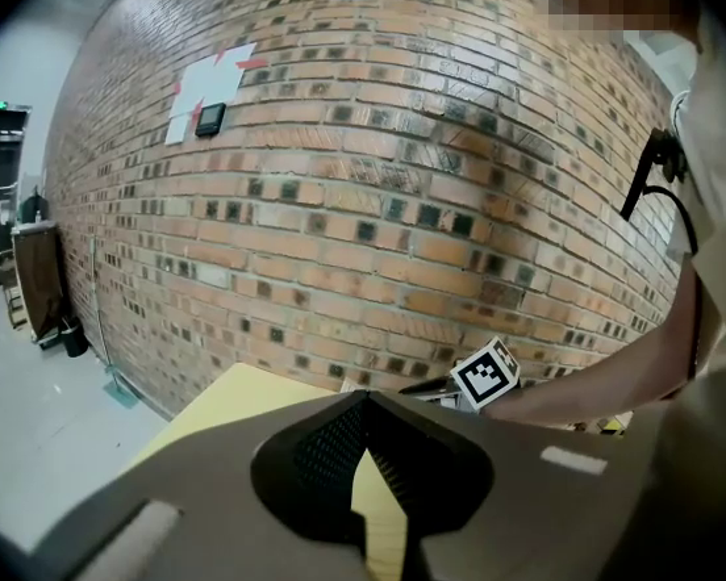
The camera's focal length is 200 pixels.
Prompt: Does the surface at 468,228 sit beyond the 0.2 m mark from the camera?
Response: yep

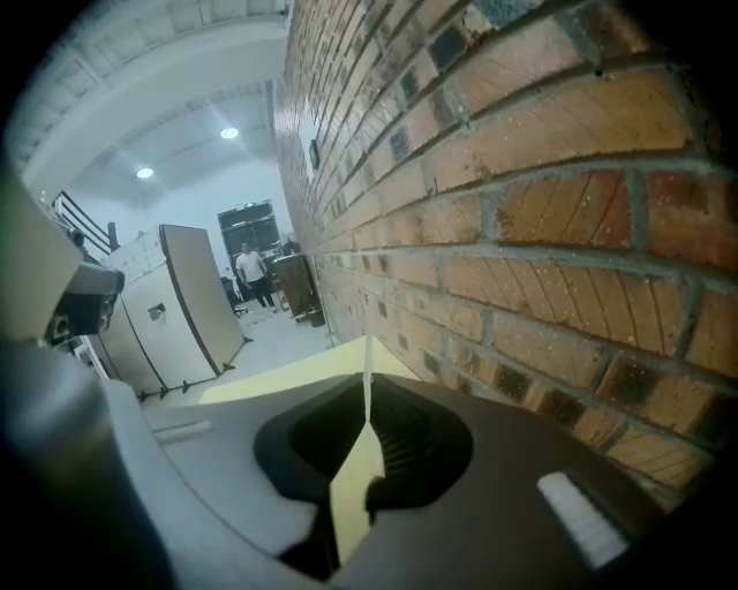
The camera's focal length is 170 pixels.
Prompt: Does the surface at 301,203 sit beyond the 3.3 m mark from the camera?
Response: nope

